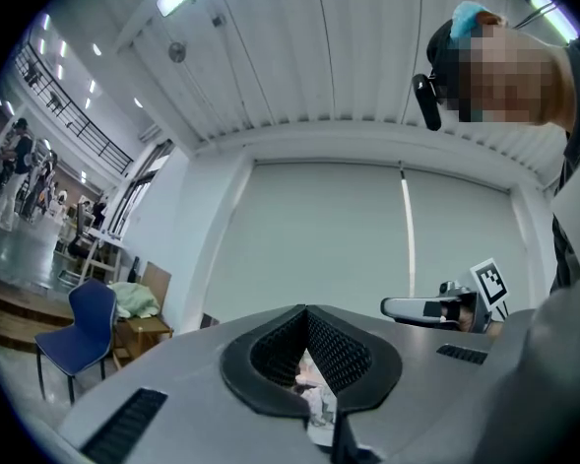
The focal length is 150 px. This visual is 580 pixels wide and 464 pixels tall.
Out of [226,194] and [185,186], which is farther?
[185,186]

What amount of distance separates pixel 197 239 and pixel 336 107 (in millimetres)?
1830

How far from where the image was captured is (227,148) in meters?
1.732

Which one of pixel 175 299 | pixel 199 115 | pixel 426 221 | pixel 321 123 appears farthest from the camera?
pixel 199 115

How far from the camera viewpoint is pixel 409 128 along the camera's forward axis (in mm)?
1016

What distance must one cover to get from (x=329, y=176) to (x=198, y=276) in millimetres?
1522

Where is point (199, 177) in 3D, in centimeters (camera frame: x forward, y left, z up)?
(166.9, 114.0, 67.5)

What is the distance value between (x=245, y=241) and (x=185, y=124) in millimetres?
1912

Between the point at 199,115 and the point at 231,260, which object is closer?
the point at 231,260

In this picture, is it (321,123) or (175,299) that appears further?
(321,123)

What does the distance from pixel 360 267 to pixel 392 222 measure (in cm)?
46.1

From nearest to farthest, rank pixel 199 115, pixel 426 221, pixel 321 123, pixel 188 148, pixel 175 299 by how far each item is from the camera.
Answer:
pixel 426 221 → pixel 175 299 → pixel 321 123 → pixel 199 115 → pixel 188 148

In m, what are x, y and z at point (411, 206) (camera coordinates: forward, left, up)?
(1.027, -1.028, 0.225)

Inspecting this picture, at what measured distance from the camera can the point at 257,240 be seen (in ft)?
4.291

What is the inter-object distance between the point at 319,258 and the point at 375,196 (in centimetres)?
73.3

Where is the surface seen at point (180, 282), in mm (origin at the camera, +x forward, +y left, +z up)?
(1149, 988, -445)

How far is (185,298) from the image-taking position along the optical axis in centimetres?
106.9

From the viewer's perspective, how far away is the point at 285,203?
1379mm

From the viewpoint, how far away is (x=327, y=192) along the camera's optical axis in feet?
4.259

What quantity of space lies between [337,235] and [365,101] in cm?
129.5

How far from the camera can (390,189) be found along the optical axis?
113.7cm

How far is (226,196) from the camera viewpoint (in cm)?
143.2

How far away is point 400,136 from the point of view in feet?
3.360
